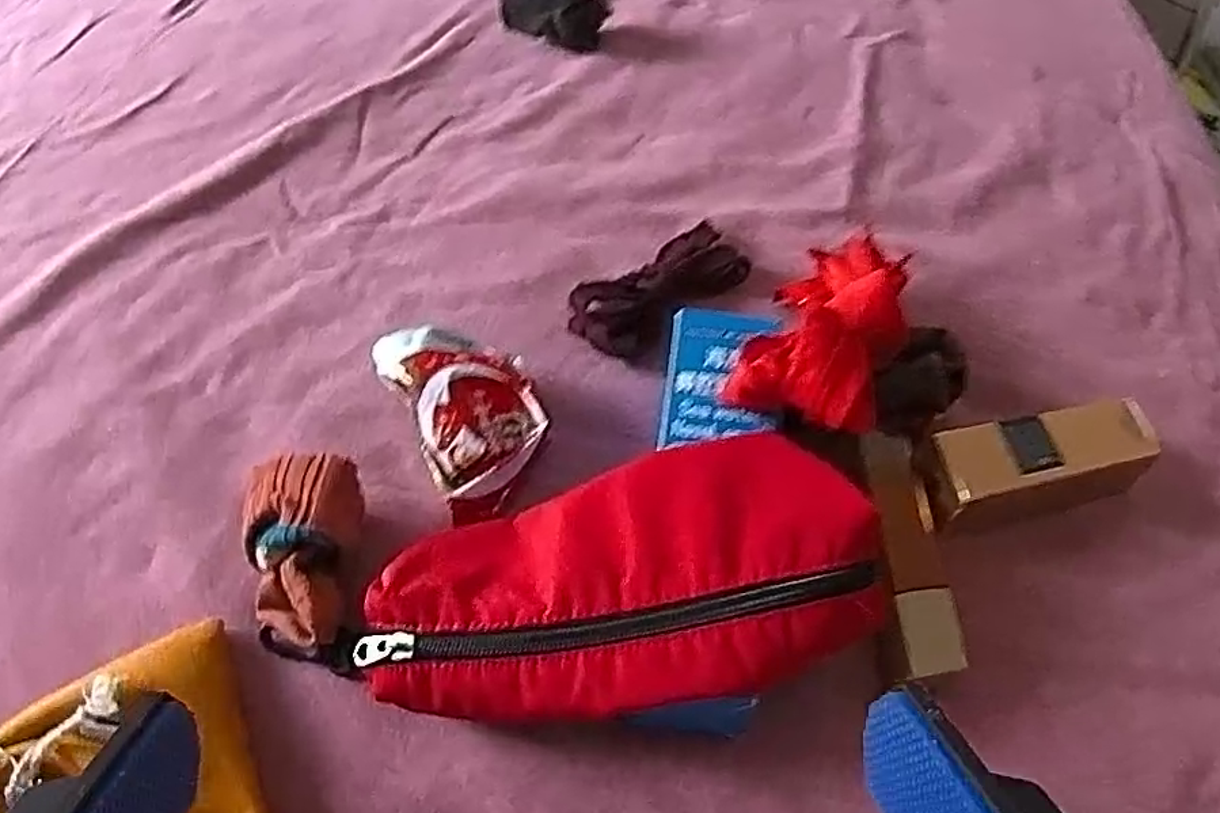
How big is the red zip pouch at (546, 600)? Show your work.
True size ≈ 19.2 cm
Edges: (353, 635), (879, 540)
Size in pixels = sqrt((879 - 353)^2 + (635 - 540)^2) = 535 px
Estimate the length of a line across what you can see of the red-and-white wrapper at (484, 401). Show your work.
True size ≈ 5.4 cm
Edges: (418, 436), (528, 379)
Size in pixels = sqrt((528 - 418)^2 + (436 - 379)^2) = 124 px
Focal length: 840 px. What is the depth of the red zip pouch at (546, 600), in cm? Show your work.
Depth = focal length * true size / size in pixels = 840 * 19.2 / 535 = 30.1 cm
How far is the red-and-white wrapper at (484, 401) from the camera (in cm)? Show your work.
Depth = focal length * true size / size in pixels = 840 * 5.4 / 124 = 36.6 cm
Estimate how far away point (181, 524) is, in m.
0.359
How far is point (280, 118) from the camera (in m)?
0.534
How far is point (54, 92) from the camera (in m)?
0.605
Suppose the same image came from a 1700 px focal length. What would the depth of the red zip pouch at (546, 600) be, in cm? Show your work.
Depth = focal length * true size / size in pixels = 1700 * 19.2 / 535 = 61.0 cm
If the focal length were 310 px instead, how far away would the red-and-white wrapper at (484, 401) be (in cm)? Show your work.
Depth = focal length * true size / size in pixels = 310 * 5.4 / 124 = 13.5 cm
